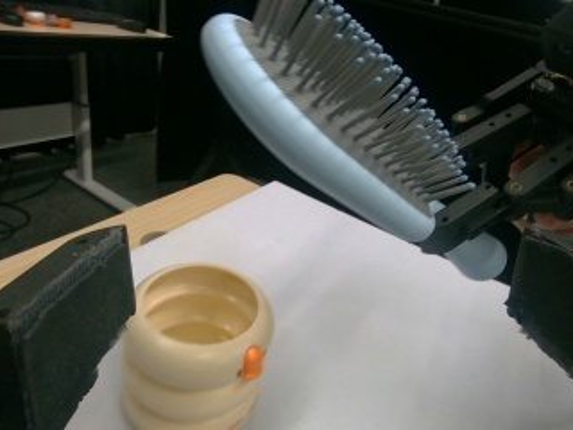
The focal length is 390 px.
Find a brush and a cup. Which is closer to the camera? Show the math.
Brush: pixel (337, 126), depth ≈ 11.0 cm
Cup: pixel (196, 352), depth ≈ 23.0 cm
Comparison: 11.0 < 23.0
Answer: brush
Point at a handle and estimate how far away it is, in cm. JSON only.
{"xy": [480, 257], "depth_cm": 21.7}
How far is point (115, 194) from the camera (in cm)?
172.6
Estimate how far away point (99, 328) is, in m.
0.07
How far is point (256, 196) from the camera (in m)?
0.63
